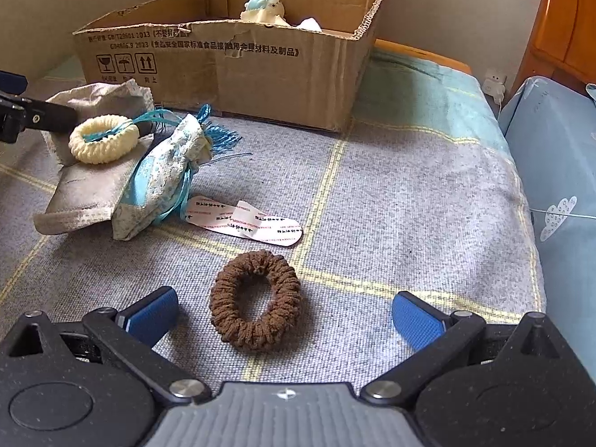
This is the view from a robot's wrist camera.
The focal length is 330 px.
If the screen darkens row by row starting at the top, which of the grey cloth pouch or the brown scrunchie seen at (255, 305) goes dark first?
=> the grey cloth pouch
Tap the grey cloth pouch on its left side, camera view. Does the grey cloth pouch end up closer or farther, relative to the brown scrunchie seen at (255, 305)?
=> closer
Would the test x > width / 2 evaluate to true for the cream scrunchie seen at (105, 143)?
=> no
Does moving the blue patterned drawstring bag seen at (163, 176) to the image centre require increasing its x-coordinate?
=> yes
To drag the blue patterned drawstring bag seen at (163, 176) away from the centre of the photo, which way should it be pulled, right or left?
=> left
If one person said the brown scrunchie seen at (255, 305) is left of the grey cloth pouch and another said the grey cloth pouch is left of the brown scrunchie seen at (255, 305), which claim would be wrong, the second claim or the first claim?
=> the first claim
